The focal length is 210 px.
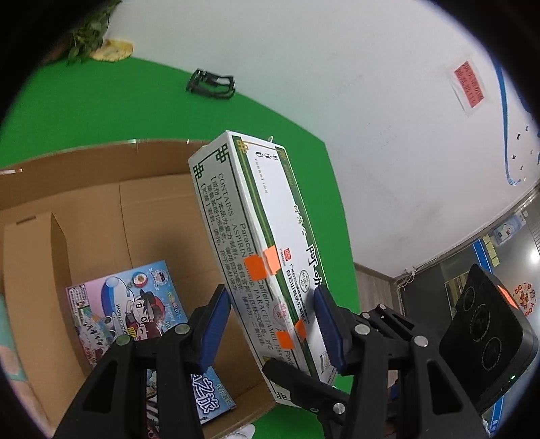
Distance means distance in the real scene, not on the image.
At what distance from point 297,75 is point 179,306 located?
798 mm

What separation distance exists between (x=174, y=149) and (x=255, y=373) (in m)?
0.36

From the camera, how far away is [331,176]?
683 mm

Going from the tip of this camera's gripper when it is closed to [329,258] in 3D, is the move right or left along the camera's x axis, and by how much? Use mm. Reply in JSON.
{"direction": "right", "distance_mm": 130}

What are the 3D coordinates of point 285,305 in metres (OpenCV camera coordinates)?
(0.007, 0.037, 0.098)

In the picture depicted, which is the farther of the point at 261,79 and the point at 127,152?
the point at 261,79

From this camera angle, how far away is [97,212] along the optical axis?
0.22 metres

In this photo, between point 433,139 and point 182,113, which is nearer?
point 182,113

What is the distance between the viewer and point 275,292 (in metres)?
0.10

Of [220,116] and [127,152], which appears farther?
[220,116]

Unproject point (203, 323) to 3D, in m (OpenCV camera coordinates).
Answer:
(-0.030, 0.040, 0.080)

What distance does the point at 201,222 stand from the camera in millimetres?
310

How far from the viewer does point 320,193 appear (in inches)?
22.68

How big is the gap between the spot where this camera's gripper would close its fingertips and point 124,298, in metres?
0.17

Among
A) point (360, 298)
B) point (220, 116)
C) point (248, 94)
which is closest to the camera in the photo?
point (220, 116)

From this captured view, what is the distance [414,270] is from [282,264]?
7.291 feet

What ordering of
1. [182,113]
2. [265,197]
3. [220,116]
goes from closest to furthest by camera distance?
[265,197] < [182,113] < [220,116]

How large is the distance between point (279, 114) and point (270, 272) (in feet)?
2.62

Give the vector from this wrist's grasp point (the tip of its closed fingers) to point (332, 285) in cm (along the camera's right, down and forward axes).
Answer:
(12.9, 8.2, 28.9)

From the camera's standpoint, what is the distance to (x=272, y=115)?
689 mm

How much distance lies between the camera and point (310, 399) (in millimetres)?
74

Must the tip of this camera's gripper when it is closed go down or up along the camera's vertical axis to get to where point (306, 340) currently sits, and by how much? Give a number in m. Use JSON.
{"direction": "down", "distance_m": 0.024}

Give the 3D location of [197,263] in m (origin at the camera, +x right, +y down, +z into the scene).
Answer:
(-0.106, 0.045, 0.277)

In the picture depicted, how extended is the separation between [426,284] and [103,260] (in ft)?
7.79

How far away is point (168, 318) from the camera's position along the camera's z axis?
0.622ft

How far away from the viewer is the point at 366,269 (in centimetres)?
176.4

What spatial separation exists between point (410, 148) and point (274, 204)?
3.367ft
